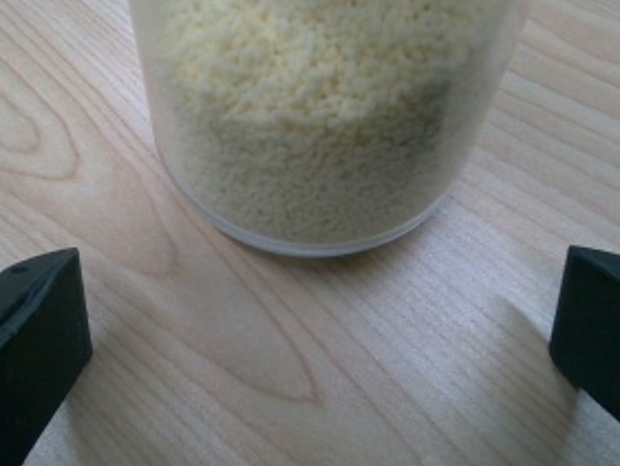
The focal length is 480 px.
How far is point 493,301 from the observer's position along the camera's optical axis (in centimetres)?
14.6

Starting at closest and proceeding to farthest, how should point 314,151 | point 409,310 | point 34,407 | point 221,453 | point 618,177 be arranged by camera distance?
1. point 34,407
2. point 314,151
3. point 221,453
4. point 409,310
5. point 618,177

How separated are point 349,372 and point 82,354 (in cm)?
7.0

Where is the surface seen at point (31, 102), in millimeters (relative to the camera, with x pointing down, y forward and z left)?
(-47, 164, 100)

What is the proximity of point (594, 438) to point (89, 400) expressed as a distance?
13.3cm

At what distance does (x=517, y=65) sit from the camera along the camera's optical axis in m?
0.19

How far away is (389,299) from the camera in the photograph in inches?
5.63

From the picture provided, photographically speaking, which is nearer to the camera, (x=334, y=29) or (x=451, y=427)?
(x=334, y=29)

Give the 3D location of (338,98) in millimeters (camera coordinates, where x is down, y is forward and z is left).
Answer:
(-25, 89, -5)

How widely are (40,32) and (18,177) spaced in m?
0.07

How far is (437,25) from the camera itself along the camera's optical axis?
85 millimetres

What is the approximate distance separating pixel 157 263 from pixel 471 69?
3.87 inches

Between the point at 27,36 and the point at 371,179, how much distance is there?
158 millimetres

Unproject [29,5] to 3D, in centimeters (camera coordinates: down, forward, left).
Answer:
(-9.4, 18.6, 11.5)

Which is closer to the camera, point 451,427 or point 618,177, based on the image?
point 451,427

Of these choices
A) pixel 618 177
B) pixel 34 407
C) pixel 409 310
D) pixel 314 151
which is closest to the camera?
pixel 34 407

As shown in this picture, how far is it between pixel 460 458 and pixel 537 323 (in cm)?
4.6

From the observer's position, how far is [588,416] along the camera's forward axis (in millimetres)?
133

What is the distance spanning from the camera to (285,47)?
0.08 metres

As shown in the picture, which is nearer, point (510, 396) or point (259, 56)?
point (259, 56)

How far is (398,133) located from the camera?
0.10 meters

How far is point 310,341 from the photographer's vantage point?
135 mm

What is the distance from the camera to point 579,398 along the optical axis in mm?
135
